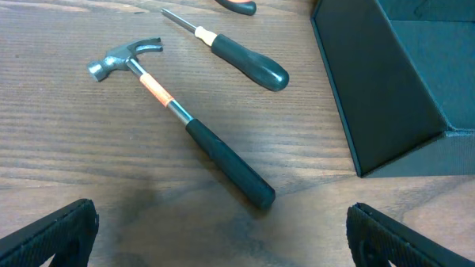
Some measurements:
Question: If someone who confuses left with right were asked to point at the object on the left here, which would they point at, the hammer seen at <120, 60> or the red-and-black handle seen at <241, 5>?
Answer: the red-and-black handle

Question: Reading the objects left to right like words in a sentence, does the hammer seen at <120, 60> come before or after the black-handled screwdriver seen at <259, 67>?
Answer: before

